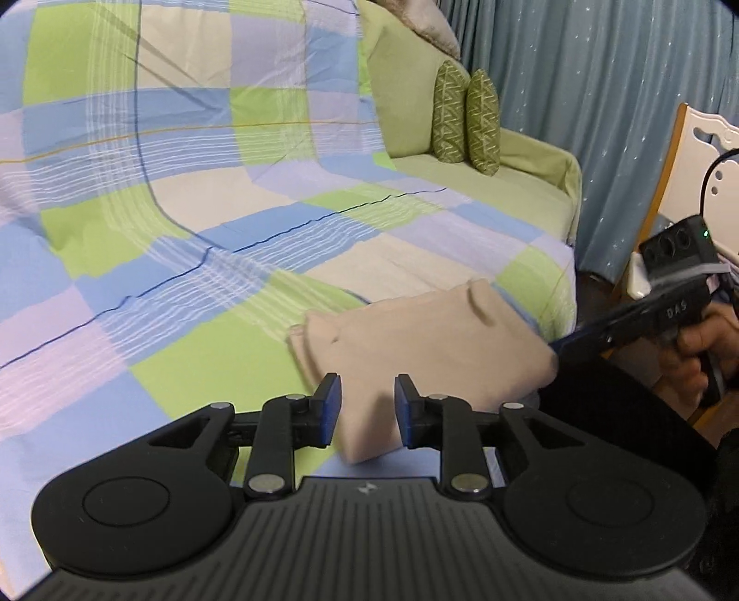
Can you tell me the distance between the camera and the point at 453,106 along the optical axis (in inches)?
39.06

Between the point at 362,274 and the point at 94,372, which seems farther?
the point at 362,274

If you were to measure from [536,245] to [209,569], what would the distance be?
0.523m

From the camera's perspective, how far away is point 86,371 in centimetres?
17.2

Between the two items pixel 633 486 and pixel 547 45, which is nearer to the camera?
pixel 633 486

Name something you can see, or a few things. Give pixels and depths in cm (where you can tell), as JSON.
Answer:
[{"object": "blue curtain", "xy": [600, 92], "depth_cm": 105.7}, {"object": "folded beige garment", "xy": [429, 342]}]

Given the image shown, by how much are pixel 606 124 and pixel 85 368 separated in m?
1.773

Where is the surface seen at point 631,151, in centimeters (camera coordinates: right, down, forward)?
(115.4, -65.8, 107.1)

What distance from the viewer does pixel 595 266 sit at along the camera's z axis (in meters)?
1.421

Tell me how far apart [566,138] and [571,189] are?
28.5cm

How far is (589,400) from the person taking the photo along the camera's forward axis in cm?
27.4

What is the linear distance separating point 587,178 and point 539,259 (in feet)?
4.103

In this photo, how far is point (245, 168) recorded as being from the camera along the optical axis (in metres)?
0.508

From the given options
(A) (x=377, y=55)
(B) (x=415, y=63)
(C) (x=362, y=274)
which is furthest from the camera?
(B) (x=415, y=63)

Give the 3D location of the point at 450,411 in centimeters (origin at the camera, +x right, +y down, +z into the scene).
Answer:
(2.2, 3.1, 9.1)

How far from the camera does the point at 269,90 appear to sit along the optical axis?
50.5 centimetres

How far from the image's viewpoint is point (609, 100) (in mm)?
1047

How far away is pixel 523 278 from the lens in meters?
0.375
